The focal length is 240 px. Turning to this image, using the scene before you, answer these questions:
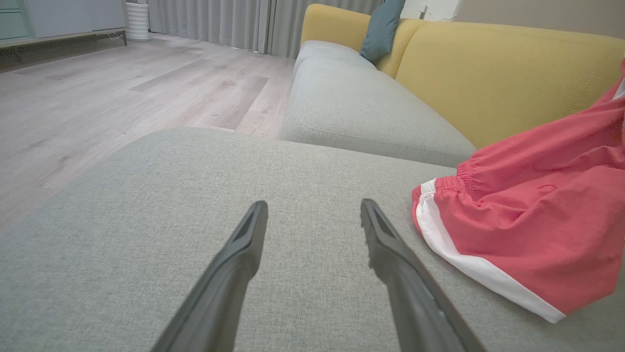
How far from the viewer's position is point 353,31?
7.784ft

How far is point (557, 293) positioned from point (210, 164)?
0.379 metres

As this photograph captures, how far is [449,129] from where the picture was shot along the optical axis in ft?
2.370

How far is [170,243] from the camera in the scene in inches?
8.07

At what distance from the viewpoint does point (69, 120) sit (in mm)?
1019

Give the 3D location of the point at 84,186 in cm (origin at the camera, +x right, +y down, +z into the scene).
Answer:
(-25.6, -0.1, 25.8)

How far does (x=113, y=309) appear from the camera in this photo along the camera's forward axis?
0.516ft

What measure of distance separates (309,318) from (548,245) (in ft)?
0.706

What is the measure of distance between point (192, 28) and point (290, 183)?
3880 millimetres

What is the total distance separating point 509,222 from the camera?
0.715 ft

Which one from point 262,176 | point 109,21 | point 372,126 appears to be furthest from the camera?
point 109,21

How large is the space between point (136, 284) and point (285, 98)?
1.810 metres

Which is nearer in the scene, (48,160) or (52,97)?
(48,160)

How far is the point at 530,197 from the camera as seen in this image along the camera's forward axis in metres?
0.234

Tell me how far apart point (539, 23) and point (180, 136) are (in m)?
1.380

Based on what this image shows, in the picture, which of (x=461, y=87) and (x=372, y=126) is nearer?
(x=372, y=126)

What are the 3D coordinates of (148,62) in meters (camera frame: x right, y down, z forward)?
(-1.367, -1.031, 1.924)

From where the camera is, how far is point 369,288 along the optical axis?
199mm

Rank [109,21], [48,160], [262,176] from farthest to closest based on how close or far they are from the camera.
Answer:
[109,21], [48,160], [262,176]

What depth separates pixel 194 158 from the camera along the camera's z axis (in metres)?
0.320

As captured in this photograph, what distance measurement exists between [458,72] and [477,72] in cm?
10.7

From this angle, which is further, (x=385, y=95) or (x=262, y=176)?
(x=385, y=95)

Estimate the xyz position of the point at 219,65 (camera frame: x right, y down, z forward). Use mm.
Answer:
(-889, -1161, 2259)
